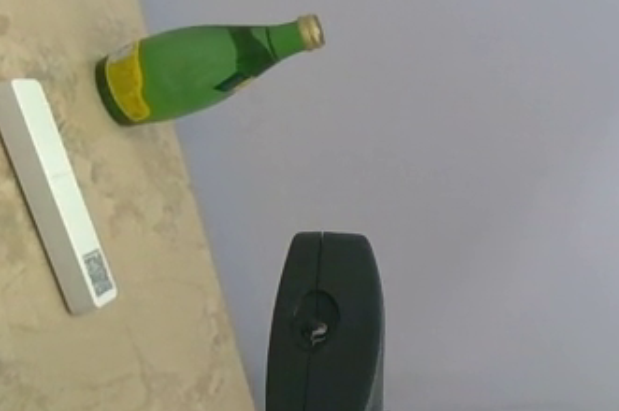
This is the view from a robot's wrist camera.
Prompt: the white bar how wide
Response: About 0.035 meters across.

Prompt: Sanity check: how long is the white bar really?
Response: 0.146 meters.

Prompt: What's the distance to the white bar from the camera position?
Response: The depth is 0.436 meters.

